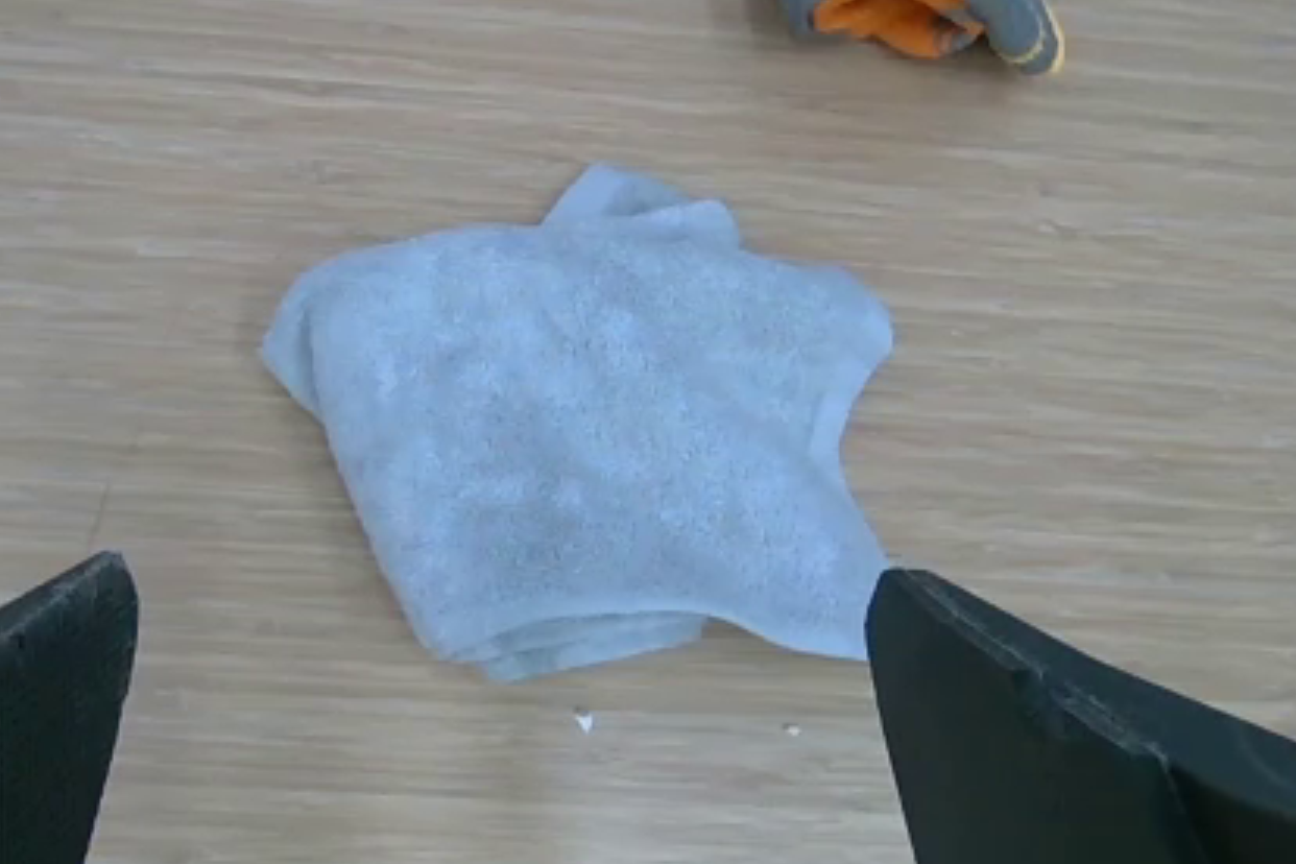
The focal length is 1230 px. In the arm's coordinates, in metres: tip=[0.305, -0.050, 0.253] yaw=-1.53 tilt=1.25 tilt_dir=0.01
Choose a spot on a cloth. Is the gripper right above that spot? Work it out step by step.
Cloth: pixel (583, 411)
Where the gripper would land: (458, 788)
Error right in the image ≈ 0.034 m
Error up in the image ≈ 0.102 m
Image right, in the arm's axes = (cos(yaw), sin(yaw)) = (cos(-1.53), sin(-1.53)) = (0.041, -0.999)
Image up, in the arm's axes = (-sin(yaw), cos(yaw)) = (0.999, 0.041)
Move = error right · image right + error up · image up = 0.034 · (0.041, -0.999) + 0.102 · (0.999, 0.041) = (0.103, -0.030) m
Target = tip + move = (0.305, -0.050) + (0.103, -0.030) = (0.408, -0.080) m
Distance to move = √(0.103² + (-0.030)²) = 0.107 m
Lined up (within 0.02 m)? 0.107 ≥ 0.02, so no
